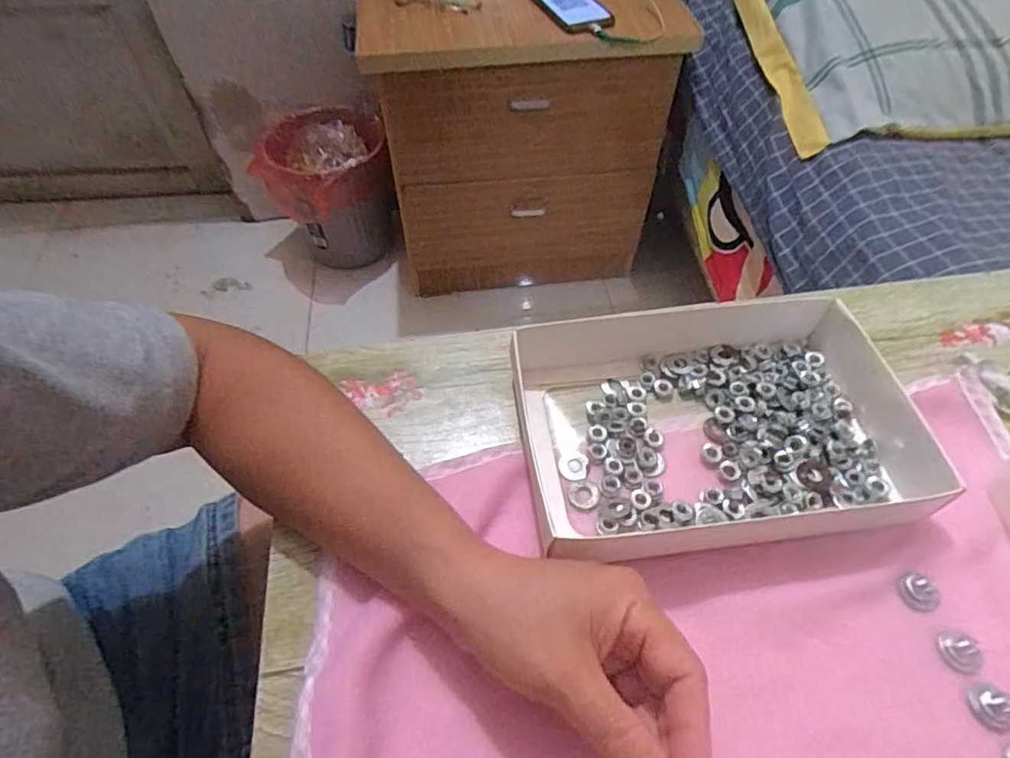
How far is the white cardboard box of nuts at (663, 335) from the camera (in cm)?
33.3
